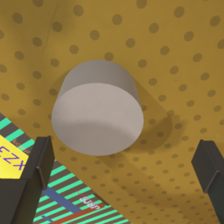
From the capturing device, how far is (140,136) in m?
0.14

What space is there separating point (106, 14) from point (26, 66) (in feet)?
0.16

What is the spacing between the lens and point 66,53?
102 millimetres

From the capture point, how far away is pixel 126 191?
17.3 cm

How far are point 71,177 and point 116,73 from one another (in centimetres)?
10.6

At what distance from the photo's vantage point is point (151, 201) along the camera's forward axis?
0.597 ft

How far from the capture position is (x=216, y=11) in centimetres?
9.3

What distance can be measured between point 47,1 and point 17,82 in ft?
0.15

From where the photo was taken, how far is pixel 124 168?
0.15 metres

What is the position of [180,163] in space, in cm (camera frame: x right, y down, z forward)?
(5.2, 3.9, 15.3)

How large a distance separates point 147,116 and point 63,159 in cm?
7.0

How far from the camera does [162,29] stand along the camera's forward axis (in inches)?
3.81

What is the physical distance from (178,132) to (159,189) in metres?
0.06

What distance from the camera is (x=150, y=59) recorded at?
0.344 ft

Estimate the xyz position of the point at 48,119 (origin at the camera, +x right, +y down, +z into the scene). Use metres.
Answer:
(-0.040, 0.005, 0.126)

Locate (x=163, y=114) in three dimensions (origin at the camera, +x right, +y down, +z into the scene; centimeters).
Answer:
(3.2, 0.2, 12.6)

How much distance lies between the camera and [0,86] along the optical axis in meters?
0.11

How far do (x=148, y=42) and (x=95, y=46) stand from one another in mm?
27
